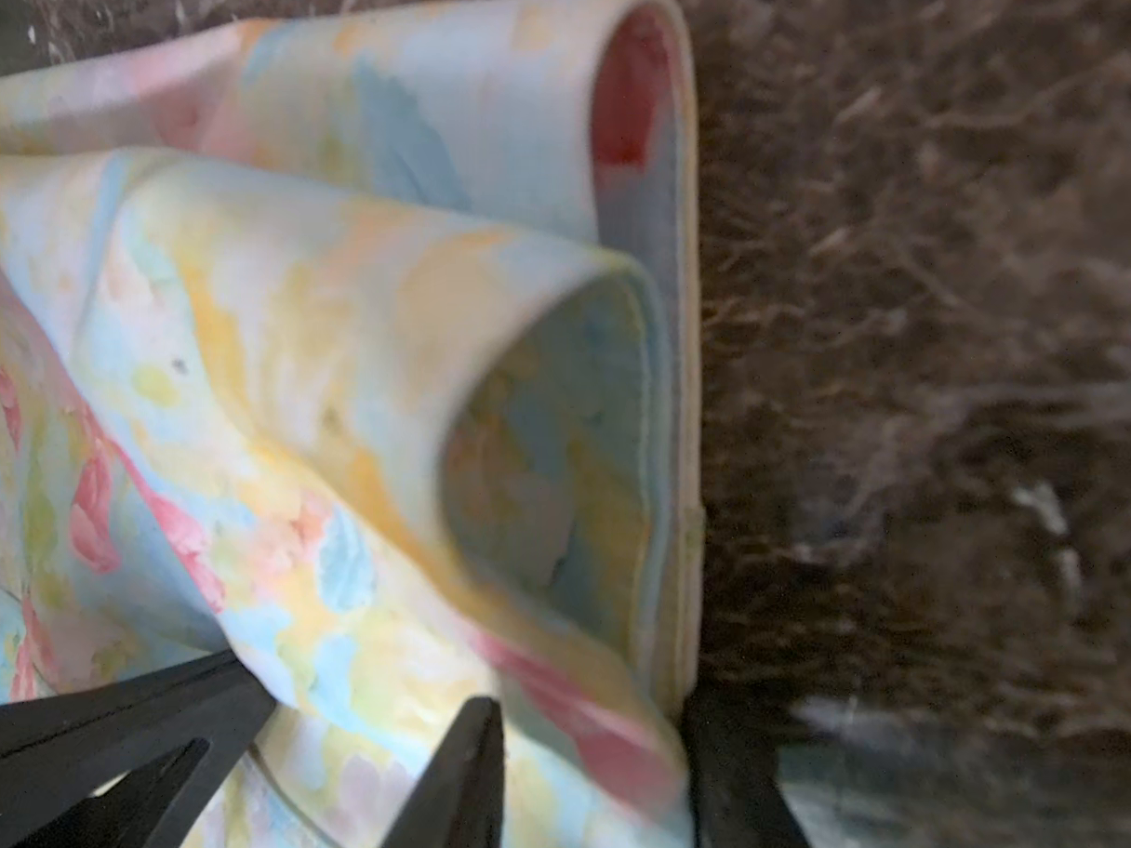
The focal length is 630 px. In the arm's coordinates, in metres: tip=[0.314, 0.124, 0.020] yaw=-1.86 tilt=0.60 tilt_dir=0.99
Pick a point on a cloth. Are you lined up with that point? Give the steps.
Cloth: pixel (202, 418)
Going straight down, the gripper lands at: (590, 727)
Offset right in the image: about -0.061 m
Offset up in the image: about 0.040 m
Image right, in the arm's axes = (cos(yaw), sin(yaw)) = (cos(-1.86), sin(-1.86)) = (-0.285, -0.958)
Image up, in the arm's axes = (-sin(yaw), cos(yaw)) = (0.958, -0.285)
Move = offset right * image right + offset up * image up = -0.061 * (-0.285, -0.958) + 0.040 * (0.958, -0.285) = (0.056, 0.047) m
Target = tip + move = (0.314, 0.124) + (0.056, 0.047) = (0.370, 0.171) m
Distance to move = sqrt(0.056^2 + 0.047^2) = 0.073 m
Lined up (within 0.02 m)? 0.073 >= 0.02, so no
